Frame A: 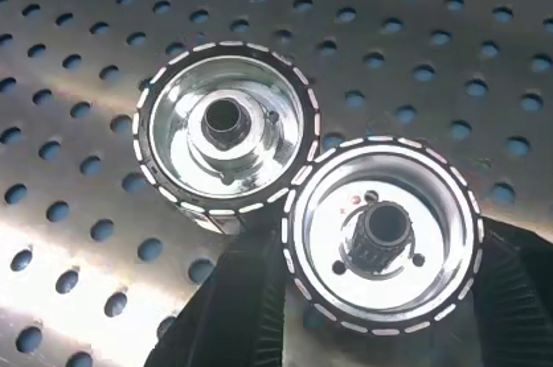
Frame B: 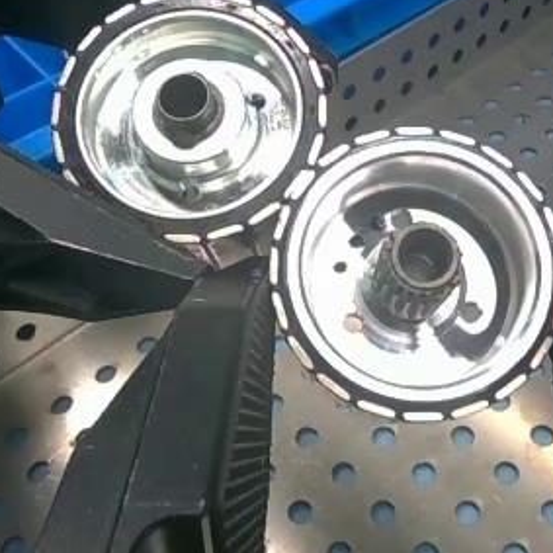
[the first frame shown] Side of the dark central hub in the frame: right.
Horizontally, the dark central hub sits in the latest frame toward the left.
